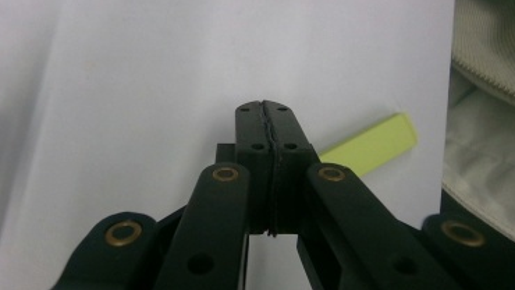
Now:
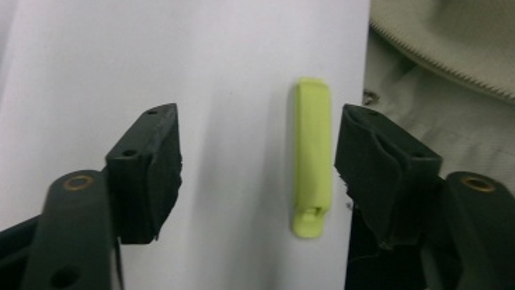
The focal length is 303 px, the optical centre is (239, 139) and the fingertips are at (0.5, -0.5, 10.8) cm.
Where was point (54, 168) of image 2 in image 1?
[93, 215]
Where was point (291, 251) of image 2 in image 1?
out of view
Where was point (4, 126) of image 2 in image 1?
[40, 171]
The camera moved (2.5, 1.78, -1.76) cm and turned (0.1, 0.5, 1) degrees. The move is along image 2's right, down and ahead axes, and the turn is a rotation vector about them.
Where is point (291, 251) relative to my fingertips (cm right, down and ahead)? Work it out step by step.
In image 1: out of view, so can't triangulate
Depth by eye ≈ 12.8 cm
Right of the camera = (x - centre x) × depth / focal length = (291 - 239) × 12.8 / 303 = 2.2 cm
Down from the camera = (y - centre y) × depth / focal length = (251 - 139) × 12.8 / 303 = 4.7 cm
Offset = (right, down, depth) - fingertips = (2.2, 4.7, 12.8) - (0.5, -0.5, 10.8) = (1.7, 5.2, 2.0) cm
Would the fingertips close on that exact spot? no
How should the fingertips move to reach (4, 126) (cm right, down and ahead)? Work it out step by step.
In image 1: (40, 171)
Lens distortion: small
Without the rotation = (40, 171) rotated by (-0.1, -0.5, -1) degrees = (37, 175)
Disparity in y = 175 - 126 = 49 px
Pixels from centre = 175 - 139 = 36 px
Depth = (focal length × move down - pixels from centre × move ahead) / disparity = (303 × 1.78 - 36 × (-1.76)) / 49 = (539.34 - (-63.36)) / 49 = 602.7 / 49 = 12.3 cm
Right of the camera = (x - centre x) × depth / focal length = (4 - 239) × 12.3 / 303 = -9.5 cm
Down from the camera = (y - centre y) × depth / focal length = (126 - 139) × 12.3 / 303 = -0.5 cm
Offset = (right, down, depth) - fingertips = (-9.5, -0.5, 12.3) - (0.5, -0.5, 10.8) = (-10.0, 0.0, 1.5) cm
Would the fingertips close on that exact spot? no
